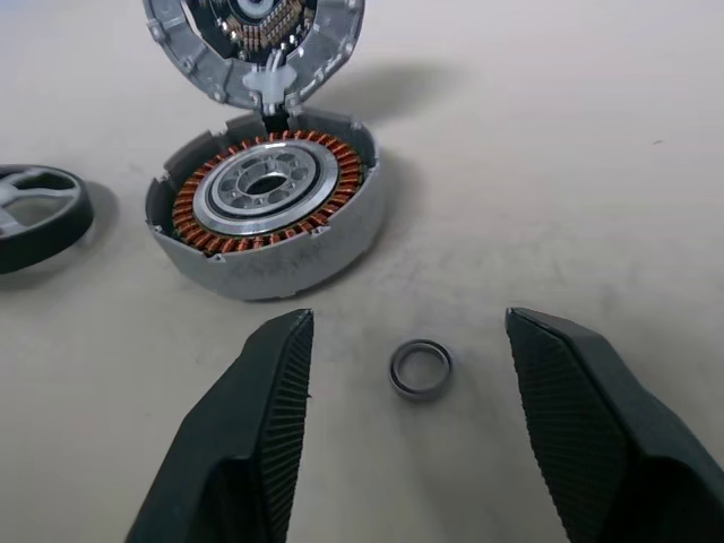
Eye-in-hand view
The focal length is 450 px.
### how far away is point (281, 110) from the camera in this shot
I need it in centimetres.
20.3

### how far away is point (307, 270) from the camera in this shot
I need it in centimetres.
15.5

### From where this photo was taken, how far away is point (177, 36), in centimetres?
19.1

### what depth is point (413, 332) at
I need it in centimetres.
14.8

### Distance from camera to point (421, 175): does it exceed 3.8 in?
Yes.

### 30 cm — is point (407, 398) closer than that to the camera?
Yes.

